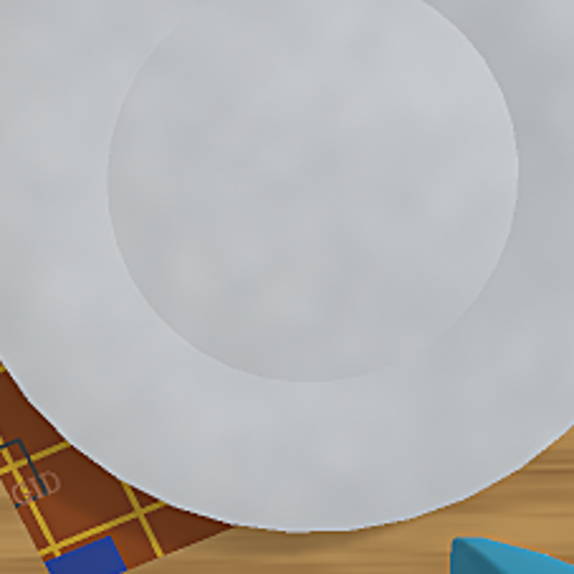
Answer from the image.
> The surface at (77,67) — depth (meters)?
0.295m
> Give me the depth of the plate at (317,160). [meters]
0.312m
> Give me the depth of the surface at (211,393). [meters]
0.323m
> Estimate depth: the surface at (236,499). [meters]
0.324m
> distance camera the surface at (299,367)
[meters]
0.327m
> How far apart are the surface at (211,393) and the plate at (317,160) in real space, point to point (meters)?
0.087m
